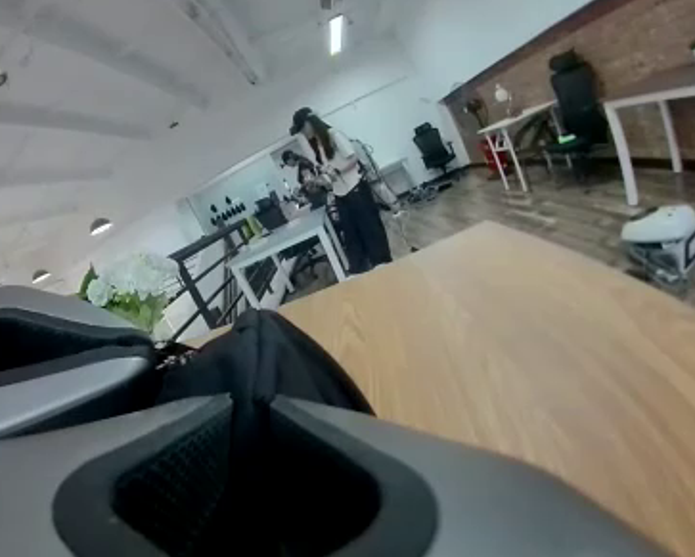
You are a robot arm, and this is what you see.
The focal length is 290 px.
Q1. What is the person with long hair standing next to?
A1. The person with long hair is standing next to a white table.

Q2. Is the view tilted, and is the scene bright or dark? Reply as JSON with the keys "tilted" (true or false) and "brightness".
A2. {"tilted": true, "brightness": "bright"}

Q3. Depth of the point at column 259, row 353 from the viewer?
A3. That's 0.4ft.

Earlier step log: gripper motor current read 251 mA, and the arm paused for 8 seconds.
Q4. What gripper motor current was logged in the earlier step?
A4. The logged gripper motor current was 251 mA.

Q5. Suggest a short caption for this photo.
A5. Tilted view of a bright office

